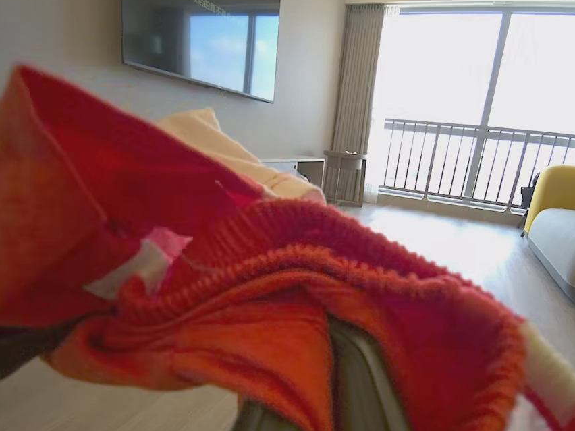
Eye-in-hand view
Operator: Depth-wise, which is further back, the spot at (472, 119) or the spot at (124, 78)?
Robot: The spot at (472, 119).
Operator: Judging from the image, how far is the spot at (513, 49) from the spot at (472, 119)?
Robot: Approx. 68 cm.
Operator: Report the depth value at the spot at (544, 249).
Robot: Approx. 174 cm.
Operator: The spot at (446, 226) or the spot at (358, 112): which one is nearer the camera?
Robot: The spot at (446, 226).
Operator: Does the gap between the lens and the spot at (513, 49) exceed 200 cm?
Robot: Yes.
